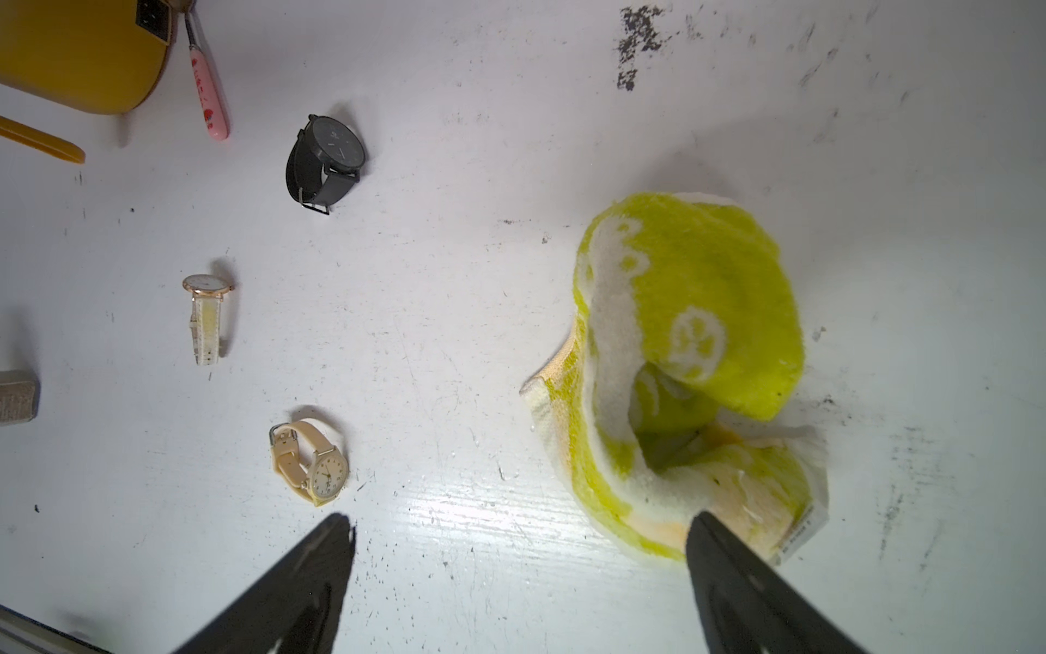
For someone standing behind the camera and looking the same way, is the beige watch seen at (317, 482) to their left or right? left
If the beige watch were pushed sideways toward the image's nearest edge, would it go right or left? left
